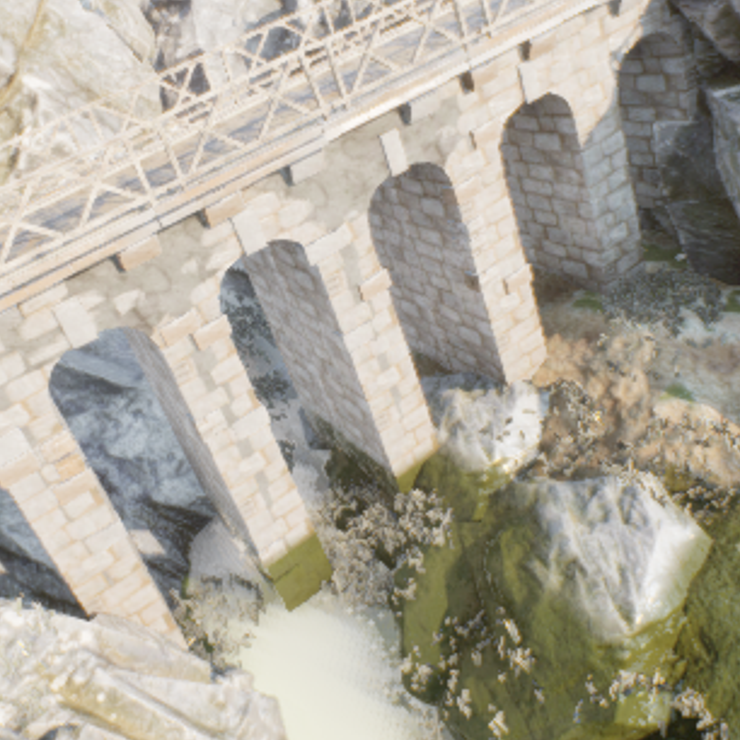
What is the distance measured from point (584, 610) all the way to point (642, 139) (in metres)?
10.9

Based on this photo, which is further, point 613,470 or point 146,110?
point 146,110

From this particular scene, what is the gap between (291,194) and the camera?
1230 centimetres

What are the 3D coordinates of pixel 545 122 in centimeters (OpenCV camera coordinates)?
(343, -506, 1569)

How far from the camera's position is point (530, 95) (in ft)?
46.6

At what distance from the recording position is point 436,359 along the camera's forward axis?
60.7ft

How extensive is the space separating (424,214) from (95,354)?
32.3 ft

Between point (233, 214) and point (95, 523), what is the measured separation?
5476mm

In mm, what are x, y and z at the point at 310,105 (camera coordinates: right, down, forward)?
(-1101, -4807, 13450)

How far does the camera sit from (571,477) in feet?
49.1

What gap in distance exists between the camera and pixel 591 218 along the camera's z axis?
16250 millimetres

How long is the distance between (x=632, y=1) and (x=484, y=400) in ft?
26.7

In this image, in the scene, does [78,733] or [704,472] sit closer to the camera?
[78,733]

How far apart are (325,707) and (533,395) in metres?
6.99

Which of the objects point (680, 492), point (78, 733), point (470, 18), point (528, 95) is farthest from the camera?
point (470, 18)

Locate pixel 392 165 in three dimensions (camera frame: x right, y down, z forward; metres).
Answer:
(0.34, -3.55, 13.10)

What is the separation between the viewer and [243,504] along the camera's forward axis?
13.8m

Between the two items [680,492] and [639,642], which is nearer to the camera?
[639,642]

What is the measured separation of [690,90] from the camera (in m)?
16.5

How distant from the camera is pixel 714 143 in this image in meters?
15.9

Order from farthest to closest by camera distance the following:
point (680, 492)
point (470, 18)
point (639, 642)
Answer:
1. point (470, 18)
2. point (680, 492)
3. point (639, 642)

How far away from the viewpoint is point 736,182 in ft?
49.7

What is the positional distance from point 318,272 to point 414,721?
24.0ft
